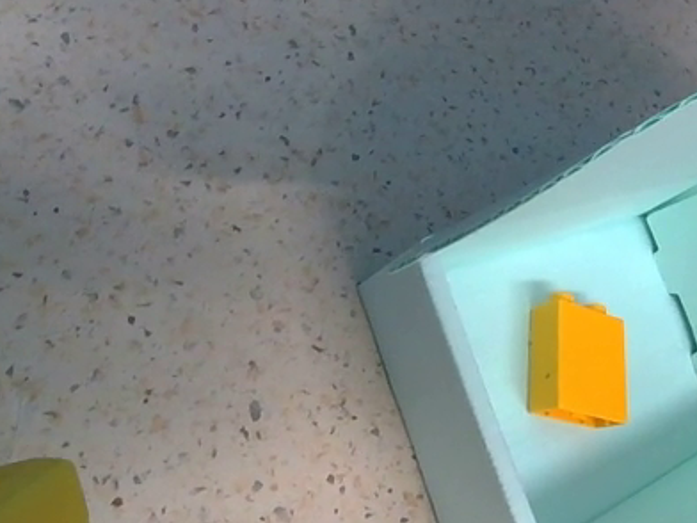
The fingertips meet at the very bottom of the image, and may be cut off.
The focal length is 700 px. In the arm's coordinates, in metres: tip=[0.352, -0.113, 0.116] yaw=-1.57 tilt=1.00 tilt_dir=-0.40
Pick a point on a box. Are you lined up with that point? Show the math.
Box: at (454, 434)
Spot straight below the gripper: (194, 520)
Error right in the image ≈ 0.061 m
Error up in the image ≈ 0.023 m
Image right, in the arm's axes = (cos(yaw), sin(yaw)) = (cos(-1.57), sin(-1.57)) = (0.001, -1.000)
Image up, in the arm's axes = (-sin(yaw), cos(yaw)) = (1.000, 0.001)
Move = error right · image right + error up · image up = 0.061 · (0.001, -1.000) + 0.023 · (1.000, 0.001) = (0.023, -0.061) m
Target = tip + move = (0.352, -0.113) + (0.023, -0.061) = (0.375, -0.174) m
Distance to move = √(0.023² + (-0.061)²) = 0.065 m
Lined up (within 0.02 m)? 0.065 ≥ 0.02, so no
